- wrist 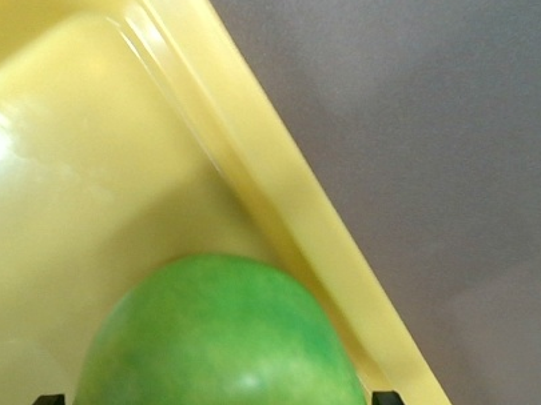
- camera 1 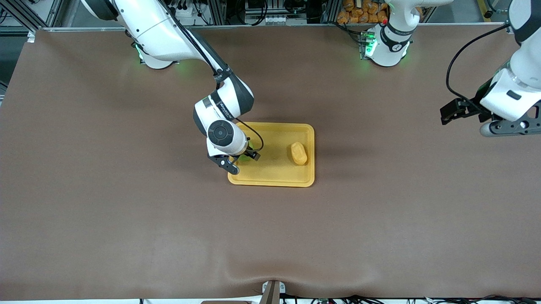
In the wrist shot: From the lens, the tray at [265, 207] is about 15 cm away.
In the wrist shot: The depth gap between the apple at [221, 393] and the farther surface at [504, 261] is 8 cm.
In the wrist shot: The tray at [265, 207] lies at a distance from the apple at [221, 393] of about 6 cm.
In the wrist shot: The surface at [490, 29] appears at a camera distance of 17 cm.
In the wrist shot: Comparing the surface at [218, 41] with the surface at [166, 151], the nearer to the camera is the surface at [218, 41].
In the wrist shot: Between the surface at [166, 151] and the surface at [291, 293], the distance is 6 cm.
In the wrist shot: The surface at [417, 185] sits 18 cm from the camera.
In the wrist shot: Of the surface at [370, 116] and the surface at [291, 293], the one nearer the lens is the surface at [291, 293].
